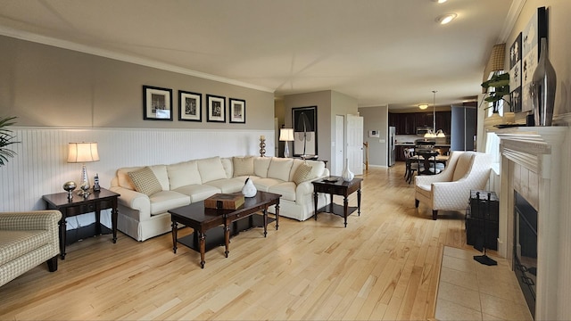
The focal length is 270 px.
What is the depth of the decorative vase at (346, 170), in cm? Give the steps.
Endpoints: (345, 159), (353, 179)
Real size ≈ 33.8 cm
Apparent size = √((353 - 345)² + (179 - 159)²) = 22 px
Depth = focal length · real size / apparent size = 270 · 33.8 / 22 = 414.8 cm
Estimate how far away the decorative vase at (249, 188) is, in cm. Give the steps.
Endpoints: (248, 177), (248, 197)
Real size ≈ 27.5 cm
Apparent size = 197 - 177 = 20 px
Depth = focal length · real size / apparent size = 270 · 27.5 / 20 = 371.2 cm
